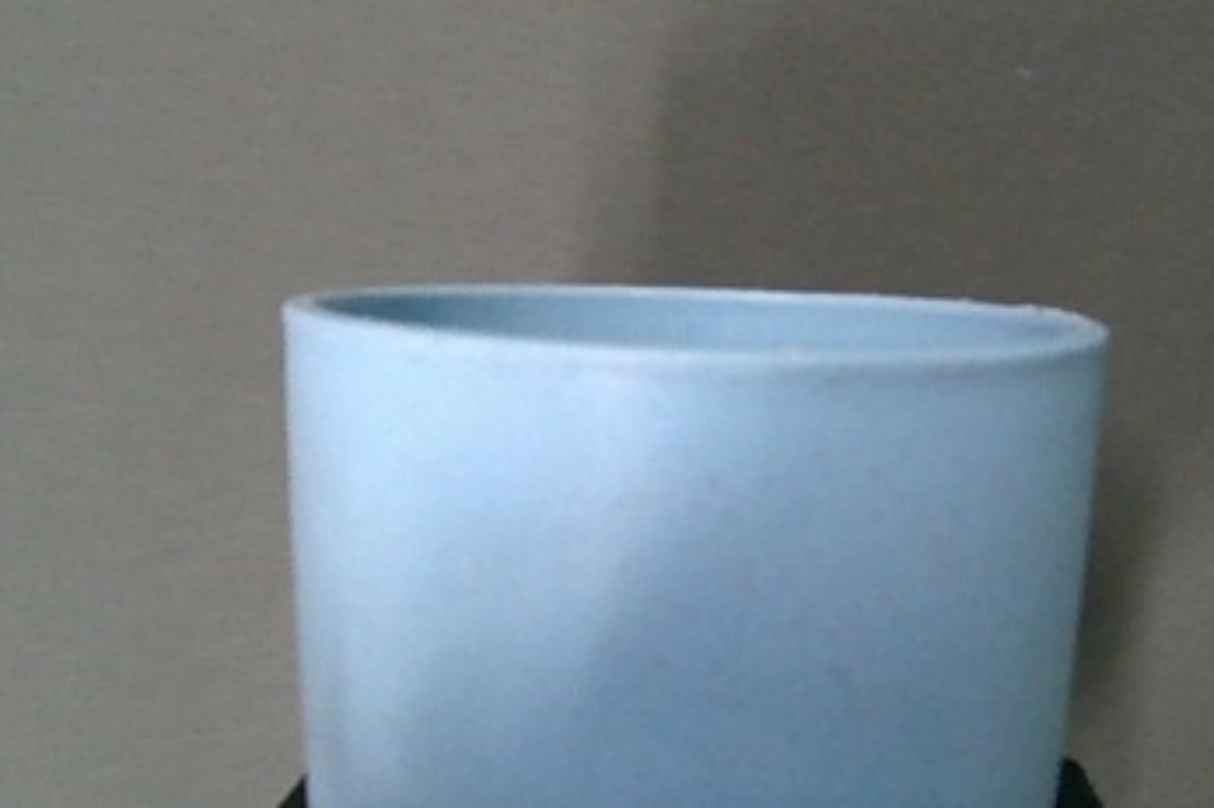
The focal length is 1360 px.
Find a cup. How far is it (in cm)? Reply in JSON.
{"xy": [690, 585], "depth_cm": 10.5}
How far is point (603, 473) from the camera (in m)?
0.104
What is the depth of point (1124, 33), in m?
0.203
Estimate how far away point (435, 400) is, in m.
0.106
